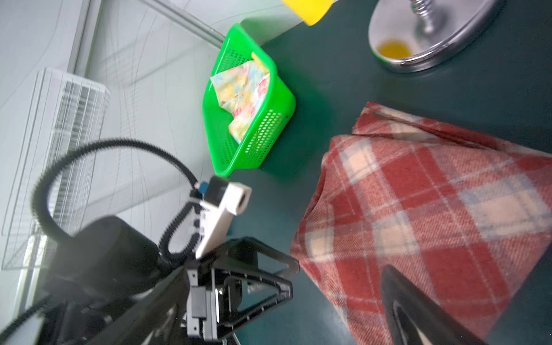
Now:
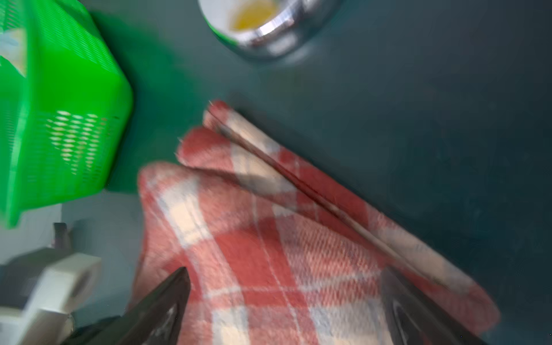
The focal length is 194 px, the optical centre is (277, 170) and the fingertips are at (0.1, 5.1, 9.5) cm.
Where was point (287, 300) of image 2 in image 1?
[440, 193]
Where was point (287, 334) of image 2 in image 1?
[441, 216]
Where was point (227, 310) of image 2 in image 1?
[389, 216]
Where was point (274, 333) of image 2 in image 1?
[430, 218]
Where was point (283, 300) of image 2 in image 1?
[436, 194]
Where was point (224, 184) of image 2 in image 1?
[386, 139]
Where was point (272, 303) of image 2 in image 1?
[426, 200]
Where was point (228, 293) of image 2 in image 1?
[389, 205]
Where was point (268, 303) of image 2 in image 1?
[423, 201]
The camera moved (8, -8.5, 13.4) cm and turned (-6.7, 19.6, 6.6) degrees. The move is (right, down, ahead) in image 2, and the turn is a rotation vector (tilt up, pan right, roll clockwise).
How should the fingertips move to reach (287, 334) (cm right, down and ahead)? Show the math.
Same point in image 1: (441, 216)
Lens distortion: small
With the camera's turn undone = (441, 216) rotated by (6.7, -19.6, -6.6) degrees = (351, 174)
Shift in y = 174 - 334 = -160 px
Pixels from centre = 174 - 170 = 4 px
Depth = (focal length × move down - pixels from centre × move ahead) / shift = (194 × (-8.5) - 4 × 13.4) / (-160) = (-1649 - 53.6) / (-160) = -1702.6 / (-160) = 10.6 cm
Right of the camera ≈ 0.5 cm
Down from the camera ≈ 8.4 cm
Offset = (right, down, depth) - fingertips = (0.5, 8.4, 10.6) - (0.1, 5.1, 9.5) = (0.4, 3.3, 1.1) cm
If I closed now, would that point be between the fingertips? no
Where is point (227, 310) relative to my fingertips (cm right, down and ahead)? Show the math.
Same point in image 1: (389, 216)
Lens distortion: small
With the camera's turn undone = (389, 216) rotated by (6.7, -19.6, -6.6) degrees = (314, 181)
Shift in y = 181 - 310 = -129 px
Pixels from centre = 181 - 170 = 11 px
Depth = (focal length × move down - pixels from centre × move ahead) / shift = (194 × (-8.5) - 11 × 13.4) / (-129) = (-1649 - 147.4) / (-129) = -1796.4 / (-129) = 13.9 cm
Right of the camera ≈ -3.6 cm
Down from the camera ≈ 9.4 cm
Offset = (right, down, depth) - fingertips = (-3.6, 9.4, 13.9) - (0.1, 5.1, 9.5) = (-3.7, 4.3, 4.4) cm
If I closed now, would that point be between the fingertips? no
